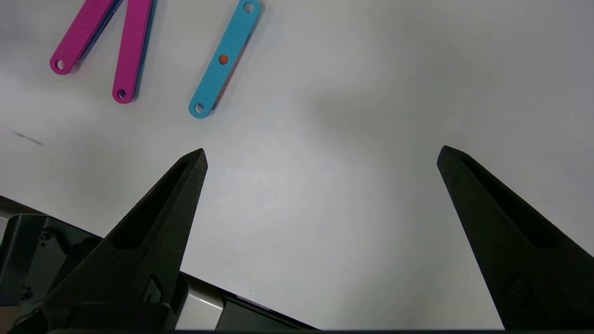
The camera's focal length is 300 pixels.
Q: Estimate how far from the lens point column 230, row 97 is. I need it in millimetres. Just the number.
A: 293
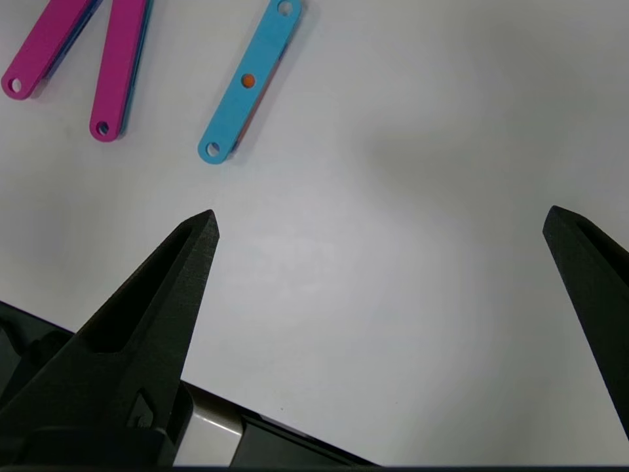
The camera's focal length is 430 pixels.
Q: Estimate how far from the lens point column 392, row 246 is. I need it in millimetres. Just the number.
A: 293
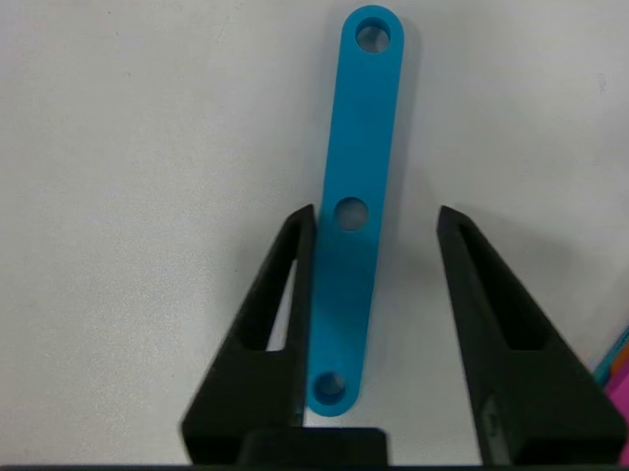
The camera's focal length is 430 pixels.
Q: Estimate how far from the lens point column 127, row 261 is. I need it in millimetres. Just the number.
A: 135
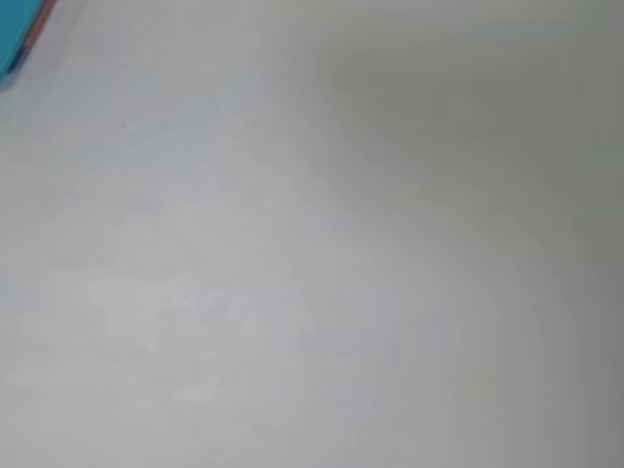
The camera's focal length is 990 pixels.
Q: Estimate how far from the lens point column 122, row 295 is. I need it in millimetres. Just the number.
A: 297
